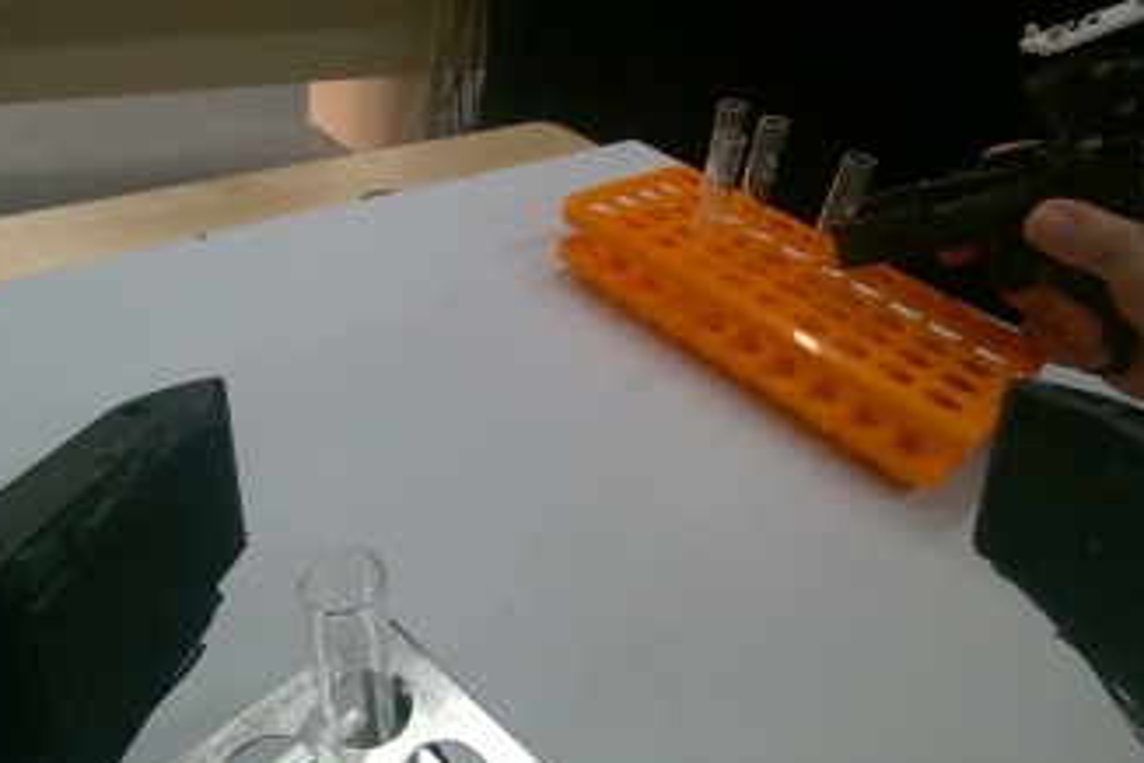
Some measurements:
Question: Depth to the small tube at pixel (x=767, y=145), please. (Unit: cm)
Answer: 38.8 cm

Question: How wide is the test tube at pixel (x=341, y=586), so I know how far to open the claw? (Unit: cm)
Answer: 1.4 cm

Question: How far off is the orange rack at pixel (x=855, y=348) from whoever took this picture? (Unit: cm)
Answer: 36.1 cm

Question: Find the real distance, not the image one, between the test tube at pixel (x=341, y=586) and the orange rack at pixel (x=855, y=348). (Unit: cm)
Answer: 30.1 cm

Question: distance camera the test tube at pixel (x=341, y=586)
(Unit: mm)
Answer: 133 mm

